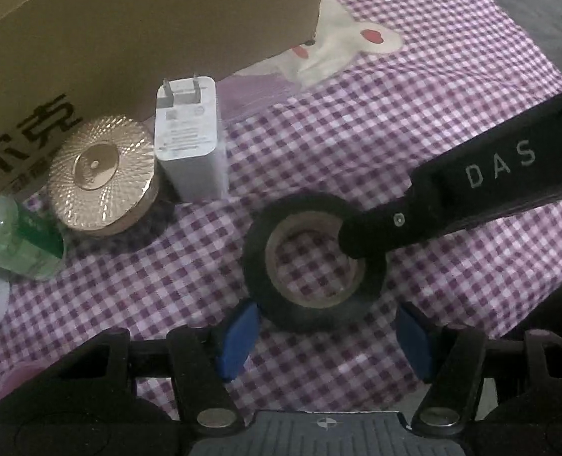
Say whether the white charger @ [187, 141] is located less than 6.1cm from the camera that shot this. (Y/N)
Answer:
N.
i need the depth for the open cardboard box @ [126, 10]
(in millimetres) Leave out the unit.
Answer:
134
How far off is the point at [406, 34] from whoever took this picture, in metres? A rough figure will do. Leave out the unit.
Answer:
0.24
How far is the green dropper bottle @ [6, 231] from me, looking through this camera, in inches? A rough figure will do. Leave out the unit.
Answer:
5
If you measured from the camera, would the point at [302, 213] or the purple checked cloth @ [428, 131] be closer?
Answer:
point at [302, 213]
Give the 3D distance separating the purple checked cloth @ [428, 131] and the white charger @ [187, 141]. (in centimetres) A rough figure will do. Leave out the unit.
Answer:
14
